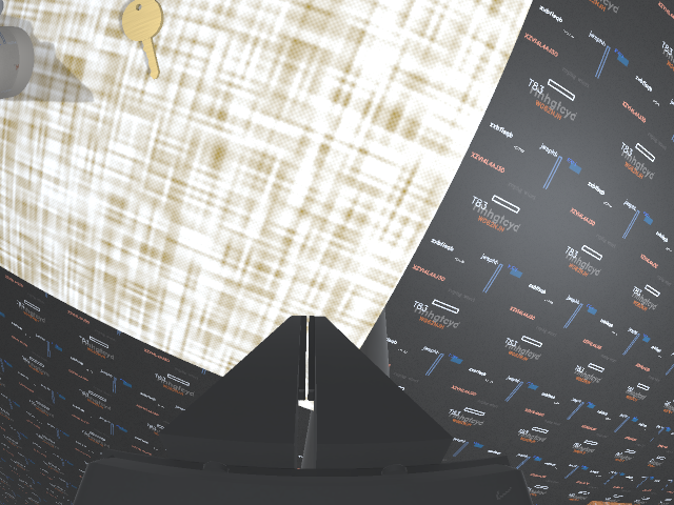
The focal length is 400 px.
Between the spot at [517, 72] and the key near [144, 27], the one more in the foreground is the key near [144, 27].
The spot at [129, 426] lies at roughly 130.4 cm from the camera.
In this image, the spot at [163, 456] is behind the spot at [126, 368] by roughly 19.6 cm.
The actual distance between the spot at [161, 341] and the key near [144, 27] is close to 21.9 cm.
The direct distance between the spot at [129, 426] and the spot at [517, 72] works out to 168.2 cm.
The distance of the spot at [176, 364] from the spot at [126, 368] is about 20.7 cm.
